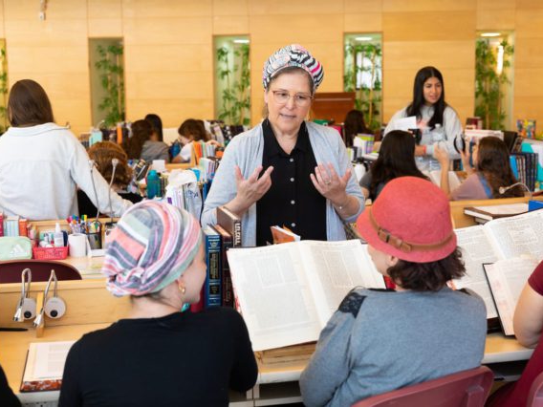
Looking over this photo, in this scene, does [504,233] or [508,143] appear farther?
[508,143]

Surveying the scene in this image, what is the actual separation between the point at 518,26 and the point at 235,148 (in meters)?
10.9

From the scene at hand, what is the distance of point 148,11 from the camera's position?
12557 mm

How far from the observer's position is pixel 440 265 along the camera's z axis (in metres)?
1.85

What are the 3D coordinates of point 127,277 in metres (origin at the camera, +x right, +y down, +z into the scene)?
(-0.32, 0.16, 1.60)

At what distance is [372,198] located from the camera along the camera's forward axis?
4.77m

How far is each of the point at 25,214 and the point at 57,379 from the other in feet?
7.34

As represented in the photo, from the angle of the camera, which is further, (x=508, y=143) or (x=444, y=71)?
(x=444, y=71)

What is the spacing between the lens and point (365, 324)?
178 centimetres

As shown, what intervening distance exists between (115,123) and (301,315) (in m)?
11.0

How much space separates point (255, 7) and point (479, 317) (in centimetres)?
1122

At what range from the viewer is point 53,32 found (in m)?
12.6

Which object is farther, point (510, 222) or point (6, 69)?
point (6, 69)

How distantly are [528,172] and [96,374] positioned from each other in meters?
4.79

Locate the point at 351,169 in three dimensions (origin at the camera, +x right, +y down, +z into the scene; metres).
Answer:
(0.32, -0.13, 2.86)

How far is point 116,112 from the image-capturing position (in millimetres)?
12874

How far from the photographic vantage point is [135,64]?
12.6 meters

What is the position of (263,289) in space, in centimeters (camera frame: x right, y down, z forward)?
(-3, 27, 227)

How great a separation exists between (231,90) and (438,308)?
11.2 m

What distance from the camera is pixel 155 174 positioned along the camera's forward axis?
5.44 meters

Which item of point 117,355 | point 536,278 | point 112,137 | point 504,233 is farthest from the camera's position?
point 112,137

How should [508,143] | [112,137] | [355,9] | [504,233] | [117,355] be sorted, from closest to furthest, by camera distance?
1. [117,355]
2. [504,233]
3. [508,143]
4. [112,137]
5. [355,9]

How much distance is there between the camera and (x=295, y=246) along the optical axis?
7.82 feet
